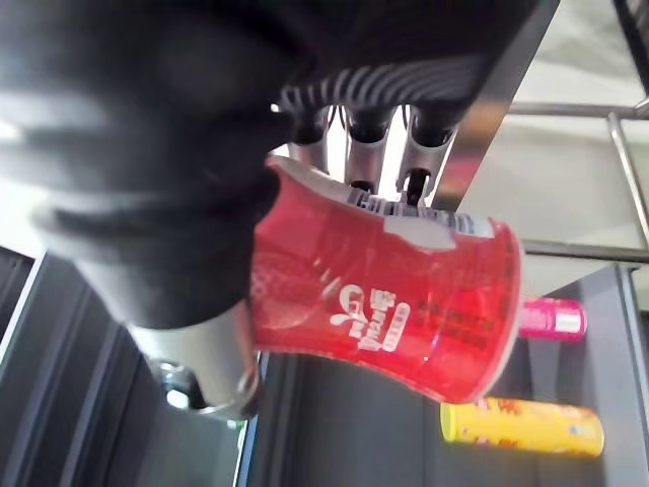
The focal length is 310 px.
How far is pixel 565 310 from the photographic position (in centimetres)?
51.0

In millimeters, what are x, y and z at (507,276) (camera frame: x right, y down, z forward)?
(55, 6, 89)

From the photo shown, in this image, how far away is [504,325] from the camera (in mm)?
88

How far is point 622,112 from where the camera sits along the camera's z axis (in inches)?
32.37

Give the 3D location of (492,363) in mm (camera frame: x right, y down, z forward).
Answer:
(51, 32, 90)

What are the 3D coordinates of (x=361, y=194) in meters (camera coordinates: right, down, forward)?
(0.015, -0.021, 0.104)

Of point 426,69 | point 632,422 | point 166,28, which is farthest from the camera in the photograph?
point 632,422

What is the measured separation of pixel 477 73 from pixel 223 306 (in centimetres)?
8.0

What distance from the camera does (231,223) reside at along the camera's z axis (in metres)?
0.057

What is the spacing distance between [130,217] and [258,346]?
0.181ft

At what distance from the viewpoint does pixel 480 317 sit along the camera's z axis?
0.289 ft

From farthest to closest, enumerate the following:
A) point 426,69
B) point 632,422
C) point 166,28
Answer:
point 632,422 > point 426,69 > point 166,28

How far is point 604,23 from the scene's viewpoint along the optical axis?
921 millimetres

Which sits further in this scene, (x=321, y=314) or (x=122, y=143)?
(x=321, y=314)

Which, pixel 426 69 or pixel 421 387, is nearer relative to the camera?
pixel 426 69

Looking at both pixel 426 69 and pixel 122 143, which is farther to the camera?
pixel 426 69

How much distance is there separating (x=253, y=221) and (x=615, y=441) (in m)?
0.620

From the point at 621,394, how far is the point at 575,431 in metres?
0.082

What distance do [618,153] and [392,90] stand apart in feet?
3.564

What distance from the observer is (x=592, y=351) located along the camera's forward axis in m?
0.480

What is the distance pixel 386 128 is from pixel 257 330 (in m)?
0.090

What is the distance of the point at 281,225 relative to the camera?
0.088 metres

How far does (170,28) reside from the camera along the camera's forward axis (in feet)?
0.125
